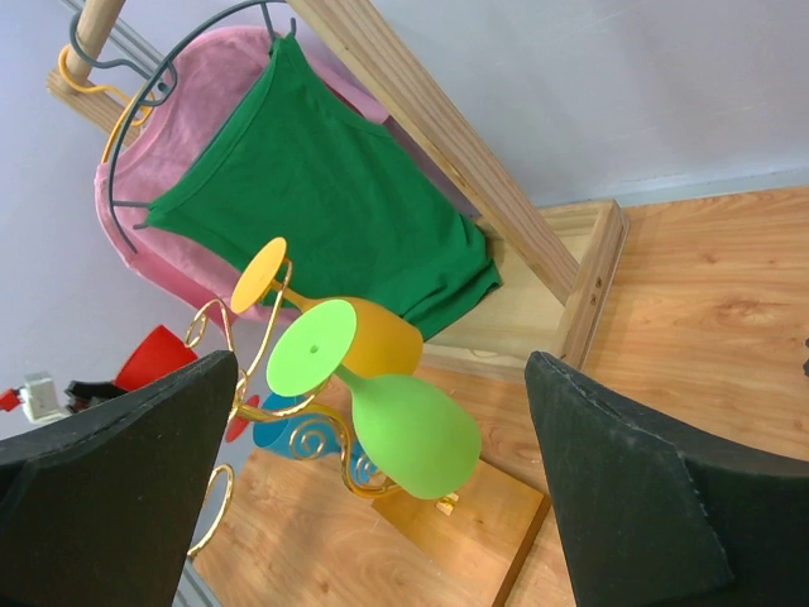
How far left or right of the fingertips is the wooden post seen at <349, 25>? For the wooden post seen at <349, 25>: 3.2 cm to the left.
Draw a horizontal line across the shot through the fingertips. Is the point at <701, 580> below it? Yes.
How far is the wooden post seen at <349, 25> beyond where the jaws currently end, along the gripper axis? Estimated 30.5 cm.
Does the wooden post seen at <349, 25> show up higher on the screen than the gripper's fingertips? Yes.
